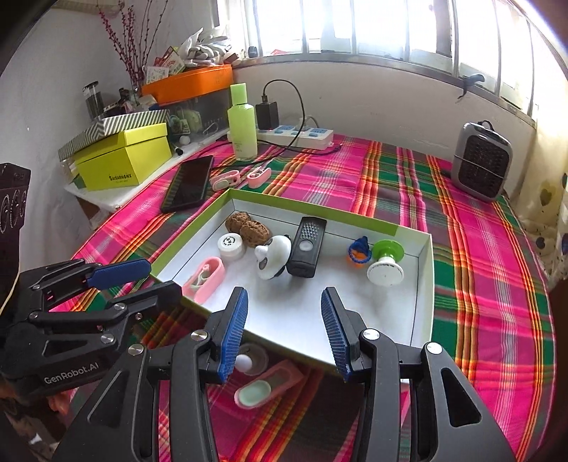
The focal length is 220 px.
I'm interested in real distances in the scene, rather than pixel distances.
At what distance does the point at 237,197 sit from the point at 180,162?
0.294 meters

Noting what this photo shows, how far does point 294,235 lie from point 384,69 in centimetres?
50.5

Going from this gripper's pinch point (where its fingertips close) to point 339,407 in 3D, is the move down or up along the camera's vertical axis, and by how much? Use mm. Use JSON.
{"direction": "down", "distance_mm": 85}

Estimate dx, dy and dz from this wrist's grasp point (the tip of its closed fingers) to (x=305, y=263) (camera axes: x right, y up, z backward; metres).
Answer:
(0.019, 0.015, -0.058)

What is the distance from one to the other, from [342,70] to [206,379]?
639 millimetres

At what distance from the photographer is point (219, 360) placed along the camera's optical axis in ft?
0.227

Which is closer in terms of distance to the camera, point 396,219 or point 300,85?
point 396,219

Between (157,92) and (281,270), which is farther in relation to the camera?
(157,92)

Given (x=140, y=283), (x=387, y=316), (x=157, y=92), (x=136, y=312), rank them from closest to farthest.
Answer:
(x=136, y=312) → (x=387, y=316) → (x=140, y=283) → (x=157, y=92)

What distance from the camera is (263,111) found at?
0.436 m

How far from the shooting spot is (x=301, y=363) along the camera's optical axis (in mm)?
139

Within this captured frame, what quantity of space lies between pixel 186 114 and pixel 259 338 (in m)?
0.604

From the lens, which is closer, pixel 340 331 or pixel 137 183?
pixel 340 331

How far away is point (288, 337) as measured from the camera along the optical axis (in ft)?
0.534

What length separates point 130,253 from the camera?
24.7 centimetres

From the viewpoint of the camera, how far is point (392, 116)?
0.456 meters

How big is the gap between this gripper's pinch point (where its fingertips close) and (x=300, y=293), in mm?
65

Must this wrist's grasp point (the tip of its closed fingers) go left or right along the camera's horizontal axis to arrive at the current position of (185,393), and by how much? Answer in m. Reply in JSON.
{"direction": "left", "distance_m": 0.029}

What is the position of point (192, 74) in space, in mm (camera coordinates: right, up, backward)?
(-225, 411, -399)

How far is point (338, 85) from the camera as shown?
1.522 feet

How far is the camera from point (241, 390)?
11.7cm

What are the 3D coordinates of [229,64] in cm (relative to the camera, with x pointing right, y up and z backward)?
(-15.4, 51.1, -47.8)

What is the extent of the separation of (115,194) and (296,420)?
52.9cm

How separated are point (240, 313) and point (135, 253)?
0.231 metres

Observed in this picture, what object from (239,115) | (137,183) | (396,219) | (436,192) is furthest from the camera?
(137,183)

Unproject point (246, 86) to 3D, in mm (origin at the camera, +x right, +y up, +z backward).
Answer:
(-111, 478, -559)

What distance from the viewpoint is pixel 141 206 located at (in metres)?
0.329
